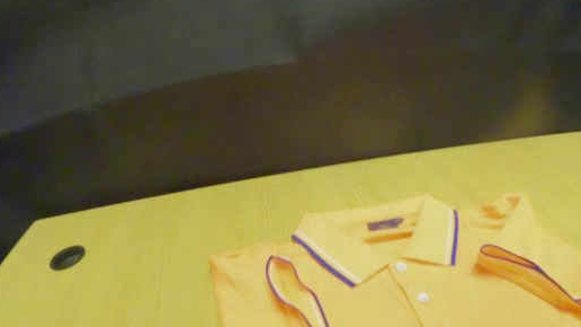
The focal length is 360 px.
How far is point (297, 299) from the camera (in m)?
0.293
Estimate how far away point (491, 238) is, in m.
0.347
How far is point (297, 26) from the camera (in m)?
0.442
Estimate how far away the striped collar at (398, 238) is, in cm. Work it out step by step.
Actual size ≈ 15.6 cm
Edge pixels: (310, 253), (458, 229)
Apparent size = √((458 − 310)² + (253 − 229)²) = 150 px
Depth = focal length × actual size / apparent size = 360 × 15.6 / 150 = 37.4 cm
